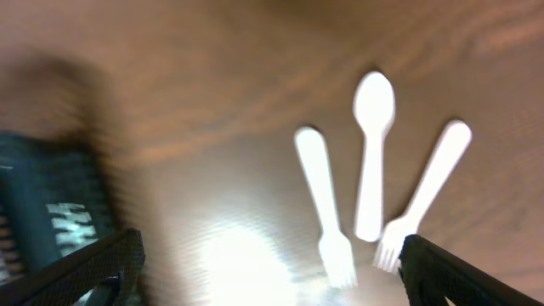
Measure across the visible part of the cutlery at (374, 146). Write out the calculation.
Real size: about 16.7 cm
Edge pixels: (374, 71), (374, 240)
Apparent size = 240 - 71 = 169 px
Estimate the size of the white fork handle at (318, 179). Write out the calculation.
Real size: about 10.7 cm
Edge pixels: (306, 127), (331, 229)
Apparent size = sqrt((331 - 306)^2 + (229 - 127)^2) = 105 px
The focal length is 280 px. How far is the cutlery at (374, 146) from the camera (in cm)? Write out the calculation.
Depth = focal length * real size / apparent size = 280 * 16.7 / 169 = 27.7 cm
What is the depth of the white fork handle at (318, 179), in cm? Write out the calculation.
Depth = focal length * real size / apparent size = 280 * 10.7 / 105 = 28.5 cm
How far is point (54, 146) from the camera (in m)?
0.226
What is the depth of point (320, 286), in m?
0.290
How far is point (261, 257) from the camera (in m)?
0.287
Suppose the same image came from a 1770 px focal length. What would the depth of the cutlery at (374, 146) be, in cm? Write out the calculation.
Depth = focal length * real size / apparent size = 1770 * 16.7 / 169 = 174.9 cm
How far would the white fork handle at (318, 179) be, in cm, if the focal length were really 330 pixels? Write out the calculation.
Depth = focal length * real size / apparent size = 330 * 10.7 / 105 = 33.6 cm
